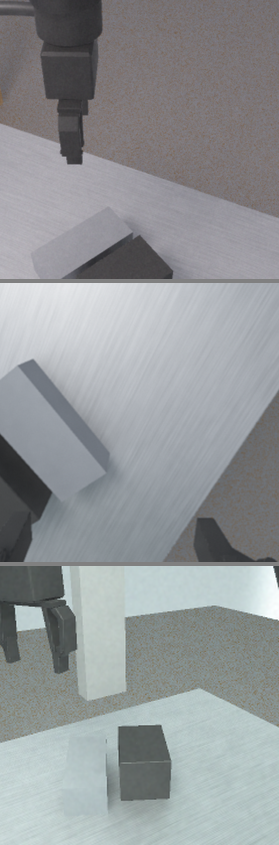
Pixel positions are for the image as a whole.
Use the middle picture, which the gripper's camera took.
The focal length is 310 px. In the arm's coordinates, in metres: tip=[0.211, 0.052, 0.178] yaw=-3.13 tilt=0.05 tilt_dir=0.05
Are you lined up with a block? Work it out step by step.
Block: pixel (44, 429)
Where the gripper would land: (123, 421)
Gap right in the image ~ -0.066 m
Gap up in the image ~ 0.004 m
Image right, in the arm's axes = (cos(yaw), sin(yaw)) = (cos(-3.13), sin(-3.13)) = (-1.000, -0.012)
Image up, in the arm's axes = (-sin(yaw), cos(yaw)) = (0.012, -1.000)
Move = gap right * image right + gap up * image up = -0.066 * (-1.000, -0.012) + 0.004 * (0.012, -1.000) = (0.066, -0.003) m
Target = tip + move = (0.211, 0.052) + (0.066, -0.003) = (0.277, 0.049) m
Distance to move = sqrt(0.066**2 + (-0.003)**2) = 0.066 m
Lined up (within 0.02 m)? 0.066 >= 0.02, so no
